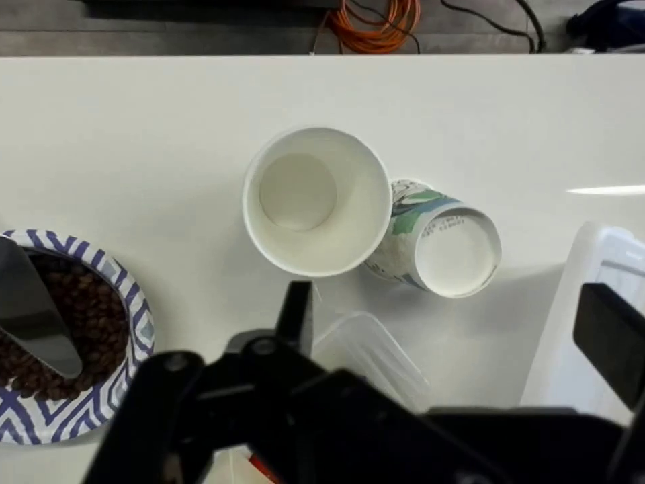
[request] Which one is closer to the lens, pixel (496, 323) or the patterned bowl located at (142, 329), in this image?
[reply] the patterned bowl located at (142, 329)
[request] I want the depth gap: how far behind pixel (37, 196) is pixel (573, 101)? Answer in mm.
[reply] 56 millimetres
[request] what depth is pixel (197, 39) at
Answer in mm.
[reply] 1174 millimetres
[request] What's the camera-distance offset of pixel (639, 137) beyond pixel (113, 136)? Answer in mm.
[reply] 69 millimetres
[request] What distance is the upright cup located at (314, 215) from the camera at? Answer in mm.
[reply] 398 millimetres
